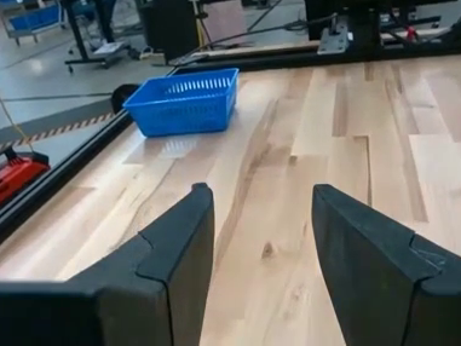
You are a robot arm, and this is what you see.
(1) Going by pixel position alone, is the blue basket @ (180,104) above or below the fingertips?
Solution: The blue basket @ (180,104) appears above the fingertips in the picture.
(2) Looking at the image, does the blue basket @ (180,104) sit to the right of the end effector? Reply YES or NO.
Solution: NO.
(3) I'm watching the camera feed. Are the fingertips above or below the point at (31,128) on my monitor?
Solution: The fingertips appear below the point at (31,128) in the shot.
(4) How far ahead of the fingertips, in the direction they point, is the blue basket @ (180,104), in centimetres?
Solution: Around 40.9 cm forward.
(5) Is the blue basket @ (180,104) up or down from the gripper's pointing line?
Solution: Move down.
